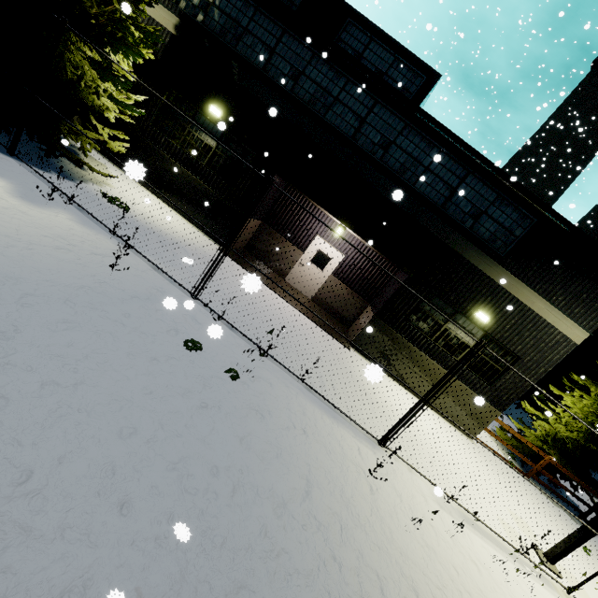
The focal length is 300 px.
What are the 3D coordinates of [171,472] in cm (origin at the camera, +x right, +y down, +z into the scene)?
(-136, 185, 320)

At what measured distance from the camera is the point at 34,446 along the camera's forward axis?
2635 mm

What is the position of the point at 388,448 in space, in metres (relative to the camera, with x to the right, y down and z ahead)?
(1.96, 3.28, 6.58)

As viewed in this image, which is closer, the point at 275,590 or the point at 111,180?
the point at 275,590

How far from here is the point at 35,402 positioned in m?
2.92

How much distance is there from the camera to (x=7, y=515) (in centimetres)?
219

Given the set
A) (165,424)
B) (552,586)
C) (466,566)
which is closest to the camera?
(165,424)

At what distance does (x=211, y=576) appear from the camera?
8.75ft

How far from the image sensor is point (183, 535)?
2594 millimetres

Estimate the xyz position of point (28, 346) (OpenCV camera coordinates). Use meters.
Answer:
(-3.03, 0.53, 3.35)

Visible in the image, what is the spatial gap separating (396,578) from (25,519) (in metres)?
4.27

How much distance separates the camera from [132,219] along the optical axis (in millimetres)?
8281

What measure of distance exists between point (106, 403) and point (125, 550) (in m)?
1.50

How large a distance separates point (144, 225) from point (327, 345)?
6614 millimetres

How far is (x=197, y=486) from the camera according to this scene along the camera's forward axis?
327 centimetres

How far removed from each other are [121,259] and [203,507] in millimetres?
5043

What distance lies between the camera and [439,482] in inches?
275

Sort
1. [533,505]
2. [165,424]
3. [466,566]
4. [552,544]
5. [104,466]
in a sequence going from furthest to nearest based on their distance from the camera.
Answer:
1. [533,505]
2. [552,544]
3. [466,566]
4. [165,424]
5. [104,466]

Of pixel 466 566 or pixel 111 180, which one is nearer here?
pixel 466 566

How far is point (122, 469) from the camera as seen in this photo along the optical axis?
2.93m

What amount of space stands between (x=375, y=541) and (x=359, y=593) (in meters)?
0.89

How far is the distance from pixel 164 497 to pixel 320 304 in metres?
10.9

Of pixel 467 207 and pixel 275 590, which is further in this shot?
pixel 467 207
